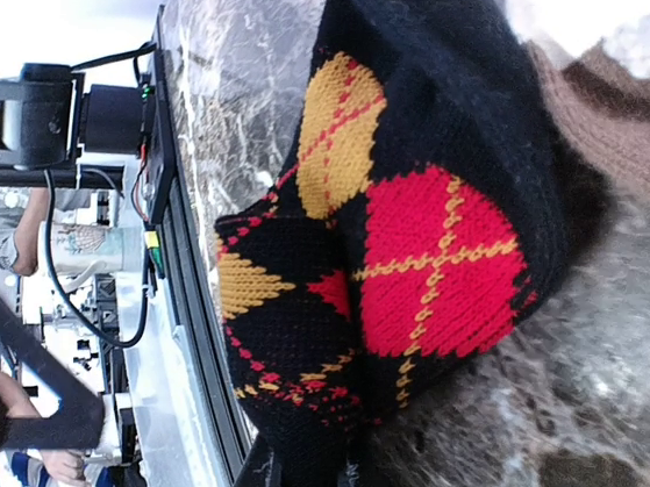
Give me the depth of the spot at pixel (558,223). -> Estimated at 4.8 cm.
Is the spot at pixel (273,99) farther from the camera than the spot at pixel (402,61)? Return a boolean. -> true
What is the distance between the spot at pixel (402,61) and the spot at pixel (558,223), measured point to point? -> approx 3.9 cm
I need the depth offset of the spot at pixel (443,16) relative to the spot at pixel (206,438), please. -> -13.9 cm.
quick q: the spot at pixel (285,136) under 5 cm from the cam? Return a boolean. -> false
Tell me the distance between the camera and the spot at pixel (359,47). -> It's roughly 7.2 cm from the lens.
